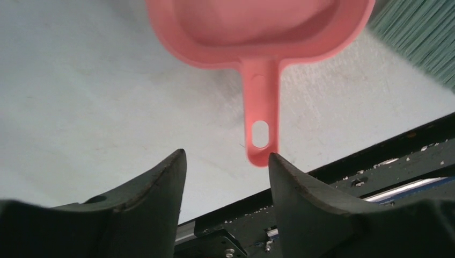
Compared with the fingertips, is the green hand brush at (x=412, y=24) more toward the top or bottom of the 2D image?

Top

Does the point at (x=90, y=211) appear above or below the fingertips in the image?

Below

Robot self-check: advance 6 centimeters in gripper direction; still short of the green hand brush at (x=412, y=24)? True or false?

True

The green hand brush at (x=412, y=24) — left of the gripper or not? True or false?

False

